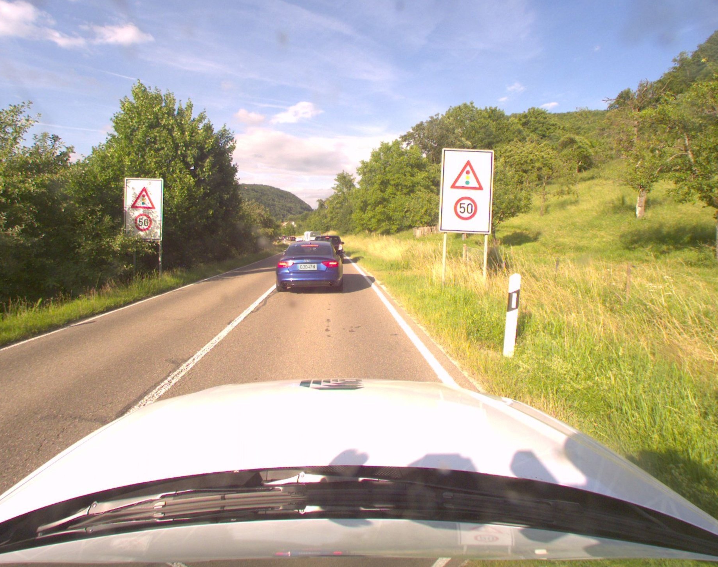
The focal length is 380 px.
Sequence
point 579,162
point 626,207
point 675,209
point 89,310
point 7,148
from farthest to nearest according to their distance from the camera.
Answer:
1. point 579,162
2. point 626,207
3. point 675,209
4. point 7,148
5. point 89,310

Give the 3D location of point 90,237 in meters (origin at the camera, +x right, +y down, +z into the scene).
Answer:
(-7.91, -1.31, 10.41)

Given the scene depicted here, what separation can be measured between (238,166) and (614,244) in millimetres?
18637

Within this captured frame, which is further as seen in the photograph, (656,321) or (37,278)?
(37,278)

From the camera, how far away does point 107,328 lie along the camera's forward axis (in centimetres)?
618

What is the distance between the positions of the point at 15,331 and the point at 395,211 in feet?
135

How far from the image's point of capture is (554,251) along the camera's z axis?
1898 cm

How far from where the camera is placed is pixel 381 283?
12353mm

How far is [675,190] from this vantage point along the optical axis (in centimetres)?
1102

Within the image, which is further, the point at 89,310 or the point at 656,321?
the point at 89,310

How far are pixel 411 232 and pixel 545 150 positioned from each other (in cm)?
2463

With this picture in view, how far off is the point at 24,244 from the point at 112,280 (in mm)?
2293

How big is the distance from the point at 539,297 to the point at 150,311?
773cm

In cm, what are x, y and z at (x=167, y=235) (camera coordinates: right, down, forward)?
(-762, -185, 1428)

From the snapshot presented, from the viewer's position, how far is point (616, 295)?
7506 millimetres

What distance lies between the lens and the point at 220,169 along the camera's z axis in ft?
60.1

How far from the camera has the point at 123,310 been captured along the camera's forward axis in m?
7.73

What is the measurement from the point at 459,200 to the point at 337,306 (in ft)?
13.1

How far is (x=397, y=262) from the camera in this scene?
1739 cm

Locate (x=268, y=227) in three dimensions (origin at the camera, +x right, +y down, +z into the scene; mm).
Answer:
(-11573, -7013, 46595)

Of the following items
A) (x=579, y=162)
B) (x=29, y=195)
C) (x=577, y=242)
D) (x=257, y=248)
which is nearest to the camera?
(x=29, y=195)

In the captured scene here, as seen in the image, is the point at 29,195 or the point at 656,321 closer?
the point at 656,321

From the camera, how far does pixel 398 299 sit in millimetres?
9076
